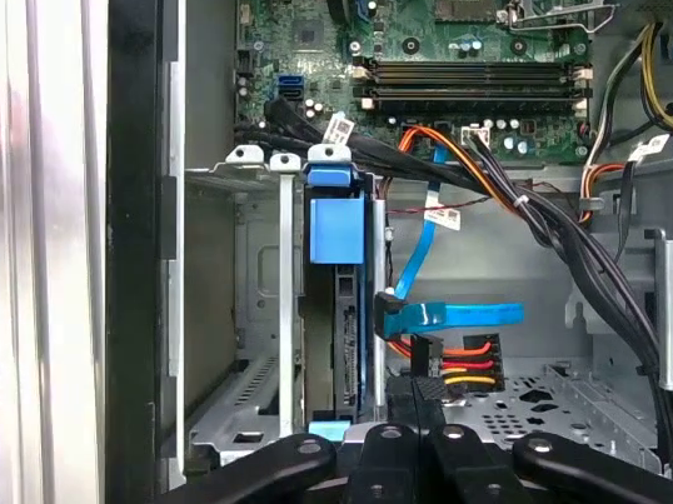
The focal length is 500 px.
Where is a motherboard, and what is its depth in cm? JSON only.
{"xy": [447, 16], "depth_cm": 34.3}
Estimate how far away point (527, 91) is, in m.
0.330
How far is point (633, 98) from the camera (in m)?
0.354
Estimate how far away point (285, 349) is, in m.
0.202
